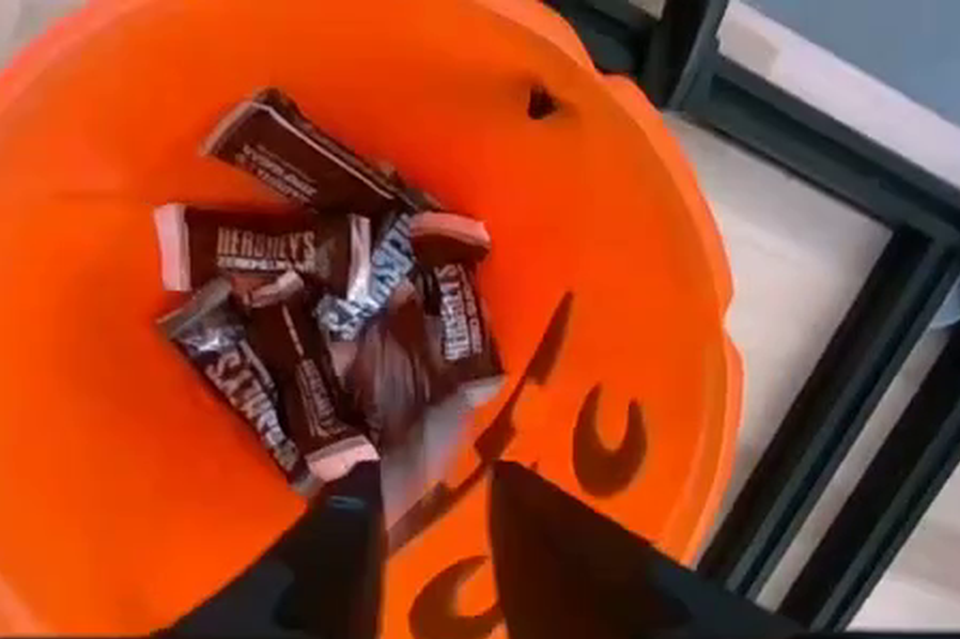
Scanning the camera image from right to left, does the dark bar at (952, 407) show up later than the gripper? no
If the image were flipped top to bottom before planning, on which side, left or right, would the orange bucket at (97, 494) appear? left
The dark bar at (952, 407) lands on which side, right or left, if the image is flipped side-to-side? left
